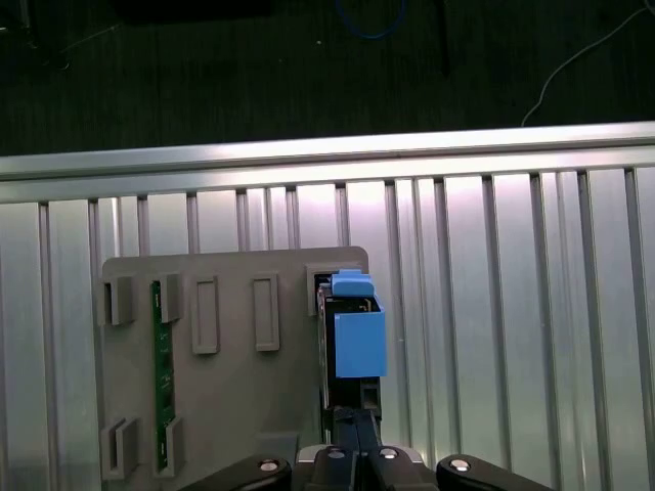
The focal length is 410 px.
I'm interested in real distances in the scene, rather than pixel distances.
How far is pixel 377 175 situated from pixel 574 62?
3.827 ft

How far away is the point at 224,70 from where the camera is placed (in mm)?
1112

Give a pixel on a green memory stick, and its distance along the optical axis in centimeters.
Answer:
(159, 380), 28.9 centimeters

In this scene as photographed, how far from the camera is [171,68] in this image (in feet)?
3.63

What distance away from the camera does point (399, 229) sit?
0.33m

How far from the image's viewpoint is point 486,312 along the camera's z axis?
325 mm

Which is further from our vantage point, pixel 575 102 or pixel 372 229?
pixel 575 102

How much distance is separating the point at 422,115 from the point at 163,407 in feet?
3.41

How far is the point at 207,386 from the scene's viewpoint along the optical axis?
0.31m

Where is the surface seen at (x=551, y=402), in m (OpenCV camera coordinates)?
(0.181, 0.123, 0.324)

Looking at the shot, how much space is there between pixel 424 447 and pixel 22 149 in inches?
50.87

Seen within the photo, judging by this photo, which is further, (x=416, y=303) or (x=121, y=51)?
(x=121, y=51)

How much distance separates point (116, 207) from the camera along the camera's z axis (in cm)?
32.0

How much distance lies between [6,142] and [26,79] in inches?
7.21

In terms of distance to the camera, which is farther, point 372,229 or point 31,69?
point 31,69

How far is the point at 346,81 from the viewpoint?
3.679 feet

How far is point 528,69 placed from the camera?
114.4 cm

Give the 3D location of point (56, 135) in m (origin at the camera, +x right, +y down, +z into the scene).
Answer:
(-0.749, -0.318, 1.107)
